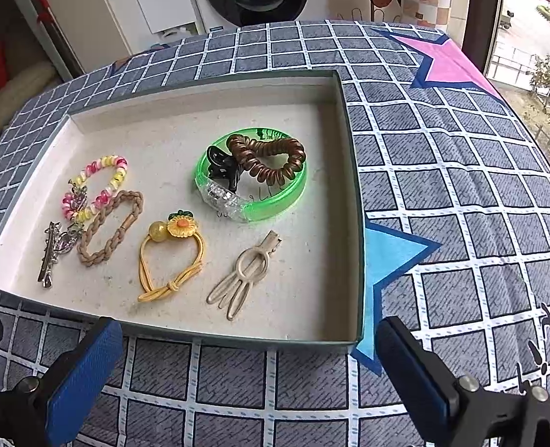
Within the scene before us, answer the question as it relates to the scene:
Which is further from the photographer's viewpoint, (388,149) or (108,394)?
(388,149)

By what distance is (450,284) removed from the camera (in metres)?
0.155

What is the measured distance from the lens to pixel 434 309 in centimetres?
14.9

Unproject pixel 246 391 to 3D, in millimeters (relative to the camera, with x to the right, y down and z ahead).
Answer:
(-13, 87, 138)

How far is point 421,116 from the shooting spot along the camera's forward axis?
0.229 metres

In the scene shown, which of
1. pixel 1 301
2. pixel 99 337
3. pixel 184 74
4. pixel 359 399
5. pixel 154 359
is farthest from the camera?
pixel 184 74

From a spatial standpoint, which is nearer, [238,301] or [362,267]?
[362,267]

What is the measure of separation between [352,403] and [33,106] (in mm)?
625

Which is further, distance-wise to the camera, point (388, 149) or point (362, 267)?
point (388, 149)

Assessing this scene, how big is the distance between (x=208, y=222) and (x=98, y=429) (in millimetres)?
155

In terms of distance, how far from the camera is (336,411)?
0.128m

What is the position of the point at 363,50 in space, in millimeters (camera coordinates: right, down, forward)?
(109, -204, 304)

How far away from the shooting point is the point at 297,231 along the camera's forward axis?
182 millimetres

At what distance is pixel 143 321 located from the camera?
16.2cm

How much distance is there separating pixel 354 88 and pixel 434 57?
14.6 centimetres

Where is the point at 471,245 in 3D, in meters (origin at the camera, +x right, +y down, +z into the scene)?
(0.128, 0.013, 0.165)

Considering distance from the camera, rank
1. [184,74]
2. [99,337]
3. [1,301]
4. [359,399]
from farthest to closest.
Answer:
[184,74] → [1,301] → [359,399] → [99,337]

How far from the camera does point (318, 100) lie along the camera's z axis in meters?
0.245

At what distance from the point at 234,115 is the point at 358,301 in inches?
7.59

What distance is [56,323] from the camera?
16.8cm

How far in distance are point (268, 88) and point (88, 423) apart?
0.944ft

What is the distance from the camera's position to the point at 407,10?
0.731 meters

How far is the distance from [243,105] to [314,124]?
0.068m
